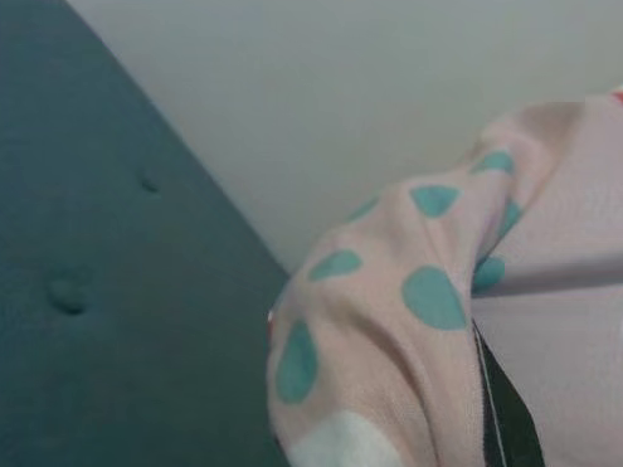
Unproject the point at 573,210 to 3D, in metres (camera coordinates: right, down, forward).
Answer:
(0.059, -0.005, 0.110)

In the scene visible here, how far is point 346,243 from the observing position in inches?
3.44

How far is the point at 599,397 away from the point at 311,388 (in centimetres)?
5.6

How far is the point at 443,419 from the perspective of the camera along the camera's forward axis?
0.218 feet

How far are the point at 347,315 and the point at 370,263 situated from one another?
0.01 meters

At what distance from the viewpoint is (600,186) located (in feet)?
0.37

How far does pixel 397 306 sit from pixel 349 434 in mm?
21

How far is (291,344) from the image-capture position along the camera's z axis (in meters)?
0.08

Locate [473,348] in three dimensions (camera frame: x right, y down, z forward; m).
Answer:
(0.025, 0.017, 0.075)

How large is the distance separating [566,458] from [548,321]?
0.096 feet

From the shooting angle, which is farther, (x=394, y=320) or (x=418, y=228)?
(x=418, y=228)

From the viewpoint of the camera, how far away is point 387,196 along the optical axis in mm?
104

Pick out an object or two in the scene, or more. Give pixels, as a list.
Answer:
- pale wall (381, 68)

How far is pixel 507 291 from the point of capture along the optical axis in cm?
10.9

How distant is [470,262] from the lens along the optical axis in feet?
0.33

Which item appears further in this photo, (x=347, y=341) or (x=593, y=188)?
(x=593, y=188)

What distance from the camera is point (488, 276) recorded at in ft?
0.35
